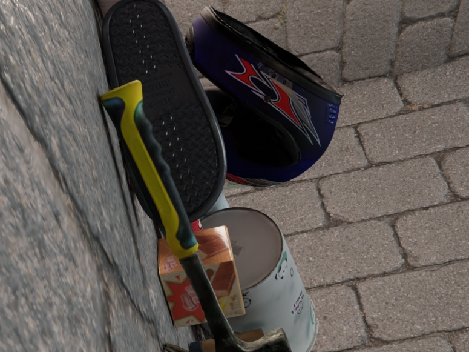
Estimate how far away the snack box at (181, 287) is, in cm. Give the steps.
Edge pixels: (207, 228), (226, 318)
Real size: about 12.0 cm
Apparent size = sqrt((226 - 207)^2 + (318 - 228)^2) = 92 px
Focal length: about 560 px
Distance from the camera = focal length * real size / apparent size = 560 * 12.0 / 92 = 73.0 cm
